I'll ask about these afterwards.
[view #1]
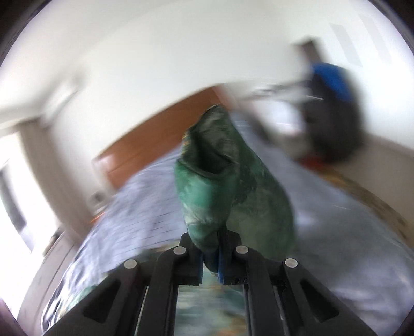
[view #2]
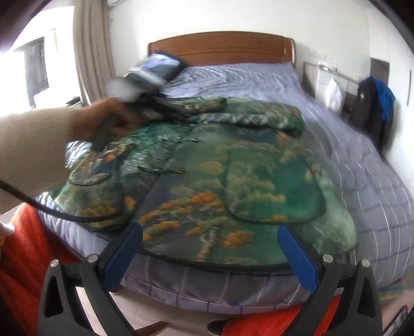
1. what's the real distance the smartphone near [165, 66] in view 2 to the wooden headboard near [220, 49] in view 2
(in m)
Somewhere around 1.75 meters.
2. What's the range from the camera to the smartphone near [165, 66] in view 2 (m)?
Around 0.18 meters.
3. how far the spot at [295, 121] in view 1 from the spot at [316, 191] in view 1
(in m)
They're about 1.11 meters apart.
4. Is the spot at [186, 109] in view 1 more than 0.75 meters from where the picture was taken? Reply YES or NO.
YES.
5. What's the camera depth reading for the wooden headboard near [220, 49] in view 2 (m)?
Somewhere near 1.35 meters.
